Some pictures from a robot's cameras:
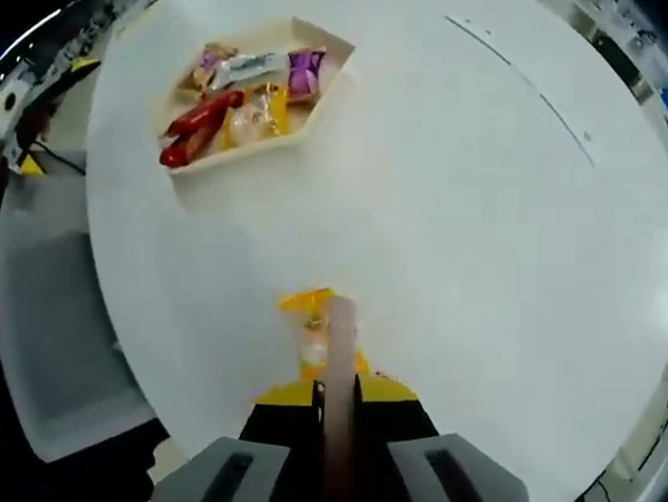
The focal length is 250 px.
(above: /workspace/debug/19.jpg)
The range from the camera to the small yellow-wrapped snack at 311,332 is seventeen centimetres.
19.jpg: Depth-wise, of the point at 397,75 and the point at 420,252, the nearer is the point at 420,252.
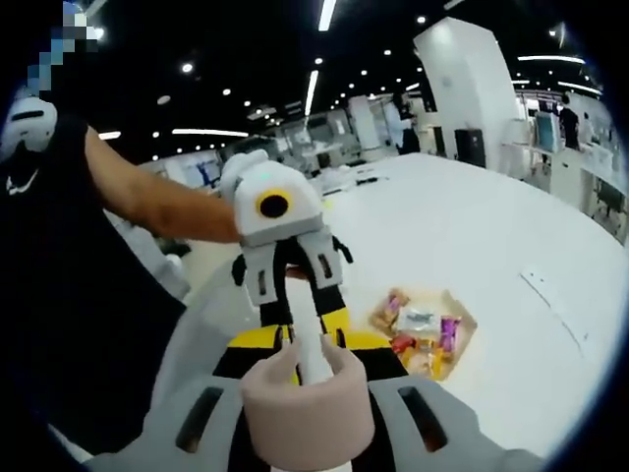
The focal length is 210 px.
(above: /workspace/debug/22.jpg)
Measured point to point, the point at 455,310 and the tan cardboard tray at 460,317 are two centimetres apart.
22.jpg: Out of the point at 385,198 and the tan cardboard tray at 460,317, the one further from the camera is the point at 385,198.
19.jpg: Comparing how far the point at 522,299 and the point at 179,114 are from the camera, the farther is the point at 179,114.
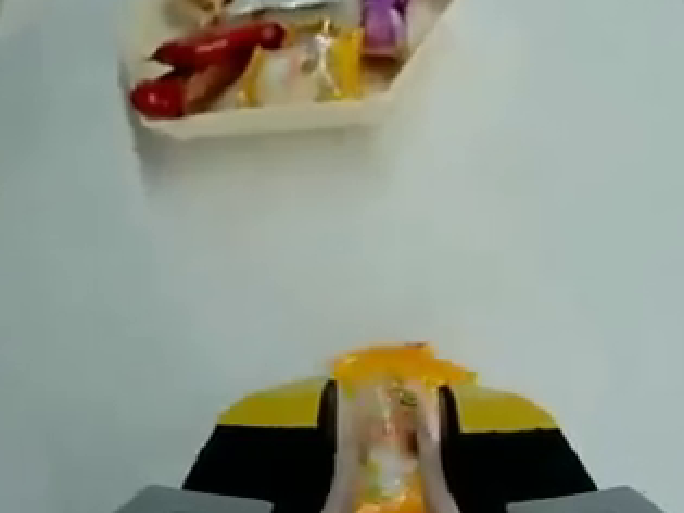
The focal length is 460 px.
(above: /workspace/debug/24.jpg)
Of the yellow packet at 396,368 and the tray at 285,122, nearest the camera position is the yellow packet.
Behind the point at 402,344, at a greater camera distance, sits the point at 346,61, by three centimetres.
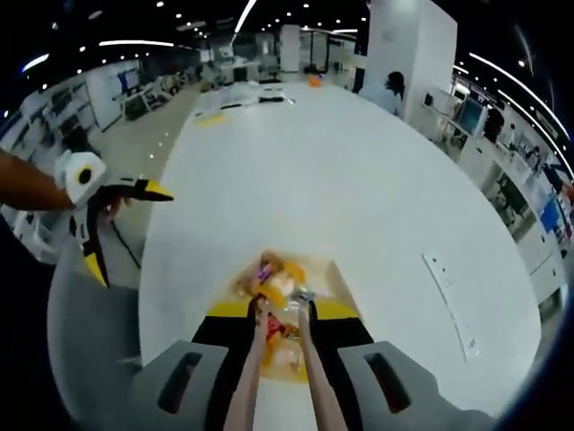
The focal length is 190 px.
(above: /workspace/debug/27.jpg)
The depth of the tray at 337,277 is twenty-eight centimetres.
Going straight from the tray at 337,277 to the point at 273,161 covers thirty-seven centimetres.
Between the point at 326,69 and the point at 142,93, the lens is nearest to the point at 142,93.
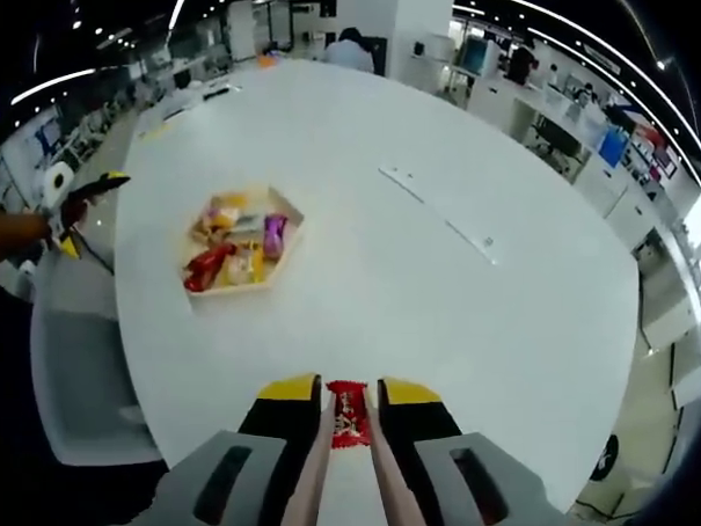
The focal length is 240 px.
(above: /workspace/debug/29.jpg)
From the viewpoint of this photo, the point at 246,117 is sixty-five centimetres away.
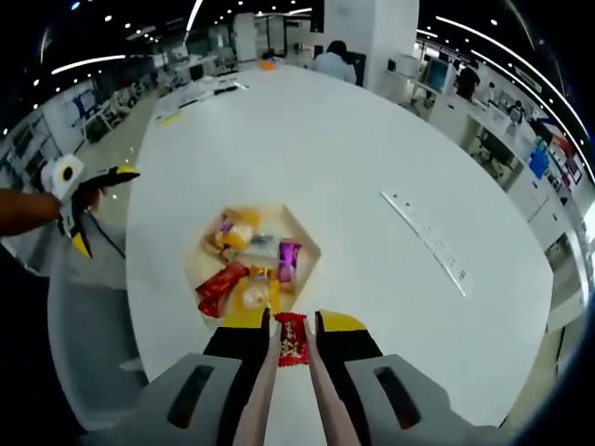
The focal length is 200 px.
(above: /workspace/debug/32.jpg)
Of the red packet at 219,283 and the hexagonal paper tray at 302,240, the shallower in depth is the red packet.
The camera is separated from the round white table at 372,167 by forty-six centimetres.
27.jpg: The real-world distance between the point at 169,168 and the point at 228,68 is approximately five hundred twenty-three centimetres.
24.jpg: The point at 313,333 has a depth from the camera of nineteen centimetres.
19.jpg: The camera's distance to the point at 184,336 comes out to nineteen centimetres.
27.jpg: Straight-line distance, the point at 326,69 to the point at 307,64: sixty-two centimetres.
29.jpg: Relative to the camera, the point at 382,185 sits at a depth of forty-five centimetres.
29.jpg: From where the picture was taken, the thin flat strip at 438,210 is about forty-two centimetres away.
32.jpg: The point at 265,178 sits forty-four centimetres from the camera.
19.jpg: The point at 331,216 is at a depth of nineteen centimetres.
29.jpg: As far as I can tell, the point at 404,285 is thirty-three centimetres from the camera.
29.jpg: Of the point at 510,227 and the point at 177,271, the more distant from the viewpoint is the point at 510,227.
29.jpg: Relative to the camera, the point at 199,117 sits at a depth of seventy centimetres.
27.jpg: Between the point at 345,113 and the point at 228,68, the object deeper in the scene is the point at 228,68.
